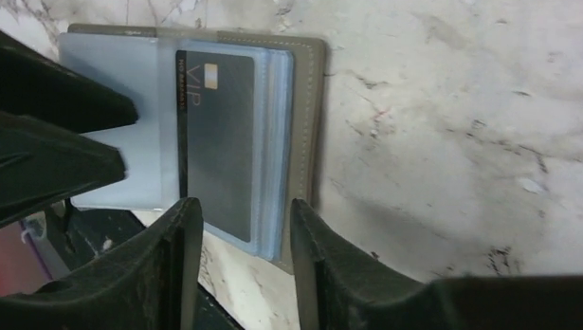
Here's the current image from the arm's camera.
Does pixel (246,160) lie farther from the camera than pixel (316,52)?
yes
Does pixel (545,122) lie farther from the camera than pixel (255,81)?
no
Does pixel (81,174) lie farther from the camera than pixel (171,110)?
no
Tell me how far into the scene pixel (364,201) sits, measured from the camera. Report lengths in inches.
6.5 inches
